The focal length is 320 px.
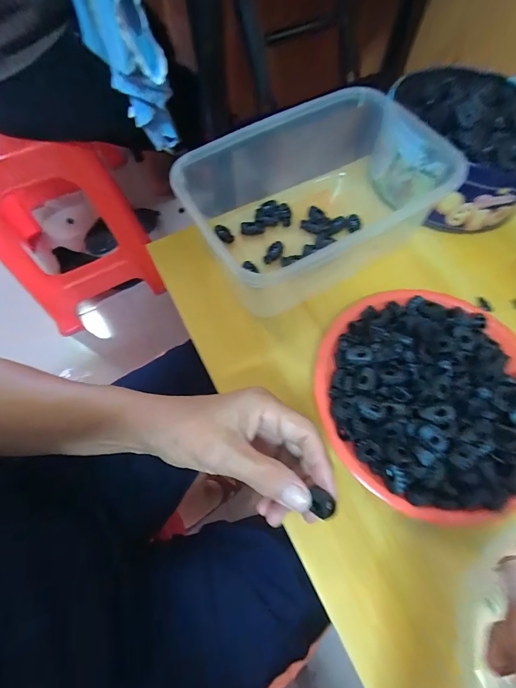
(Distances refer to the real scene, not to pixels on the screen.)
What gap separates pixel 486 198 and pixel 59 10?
0.611 meters

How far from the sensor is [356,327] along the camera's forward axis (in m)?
0.293

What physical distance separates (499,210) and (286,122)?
242mm

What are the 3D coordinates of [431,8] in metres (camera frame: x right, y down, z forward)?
(0.255, -0.494, 0.471)

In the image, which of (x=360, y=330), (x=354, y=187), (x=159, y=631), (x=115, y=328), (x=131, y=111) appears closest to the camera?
(x=360, y=330)

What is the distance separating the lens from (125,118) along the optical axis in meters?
0.692

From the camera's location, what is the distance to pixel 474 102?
1.128 ft

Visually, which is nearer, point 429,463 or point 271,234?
point 429,463

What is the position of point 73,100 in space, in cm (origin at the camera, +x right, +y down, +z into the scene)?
(-36.7, -48.6, 63.8)

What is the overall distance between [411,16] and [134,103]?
47.9 cm

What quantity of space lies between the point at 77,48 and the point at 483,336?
2.298ft

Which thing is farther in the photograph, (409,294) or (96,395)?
(409,294)

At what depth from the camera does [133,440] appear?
236 mm

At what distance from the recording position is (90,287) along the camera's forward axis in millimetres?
813

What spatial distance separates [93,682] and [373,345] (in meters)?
0.382

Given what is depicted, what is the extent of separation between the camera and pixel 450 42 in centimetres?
50.7

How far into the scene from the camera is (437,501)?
0.238 m

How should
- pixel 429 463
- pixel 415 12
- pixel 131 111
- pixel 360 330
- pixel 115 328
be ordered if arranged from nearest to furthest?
pixel 429 463 < pixel 360 330 < pixel 131 111 < pixel 415 12 < pixel 115 328

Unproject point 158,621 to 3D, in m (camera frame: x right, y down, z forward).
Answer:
(-0.101, 0.281, 0.324)

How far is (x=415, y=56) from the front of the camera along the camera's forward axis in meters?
0.522

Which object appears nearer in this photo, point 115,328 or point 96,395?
point 96,395

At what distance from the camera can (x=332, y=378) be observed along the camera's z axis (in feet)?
0.925

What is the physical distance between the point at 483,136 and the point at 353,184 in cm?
13.6
